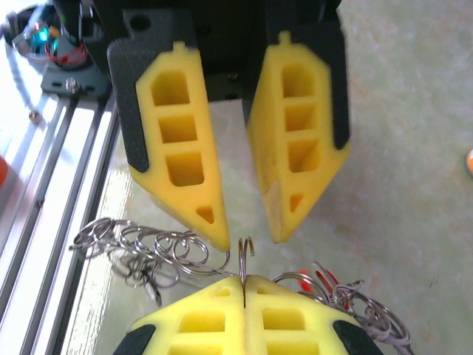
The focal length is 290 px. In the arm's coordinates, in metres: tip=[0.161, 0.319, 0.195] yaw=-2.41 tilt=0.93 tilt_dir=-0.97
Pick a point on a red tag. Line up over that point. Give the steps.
Red tag: at (325, 284)
Going straight down, the gripper lands at: (211, 314)
Gap right in the image ~ 0.104 m
Gap up in the image ~ 0.023 m
Image right, in the arm's axes = (cos(yaw), sin(yaw)) = (cos(-2.41), sin(-2.41)) = (-0.744, -0.668)
Image up, in the arm's axes = (-sin(yaw), cos(yaw)) = (0.668, -0.744)
Move = gap right * image right + gap up * image up = 0.104 * (-0.744, -0.668) + 0.023 * (0.668, -0.744) = (-0.062, -0.087) m
Goal = tip + move = (0.161, 0.319) + (-0.062, -0.087) = (0.099, 0.232) m
Length of the move = sqrt((-0.062)**2 + (-0.087)**2) = 0.107 m
Lined up before moving (within 0.02 m)? 0.107 >= 0.02, so no
